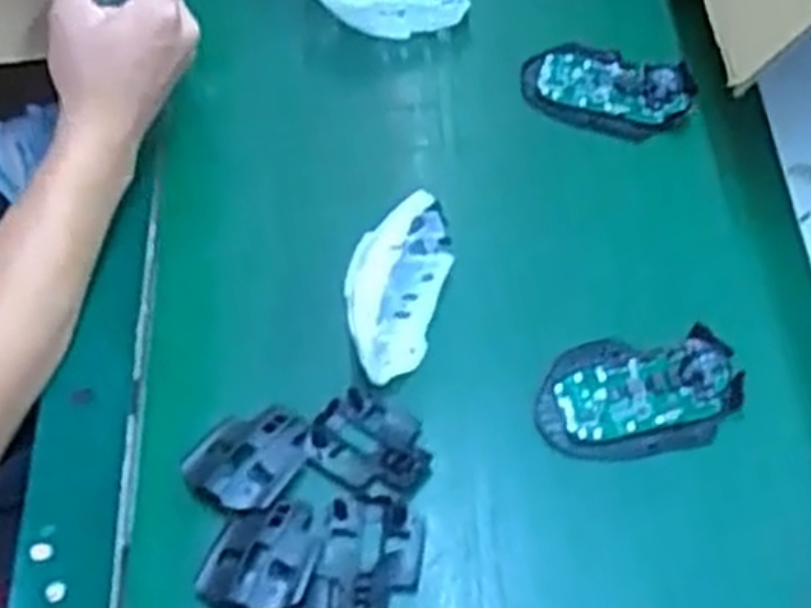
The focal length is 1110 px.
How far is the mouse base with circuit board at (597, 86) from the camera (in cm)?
74.9
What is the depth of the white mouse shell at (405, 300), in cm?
62.7
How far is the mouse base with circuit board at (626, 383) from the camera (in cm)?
62.4
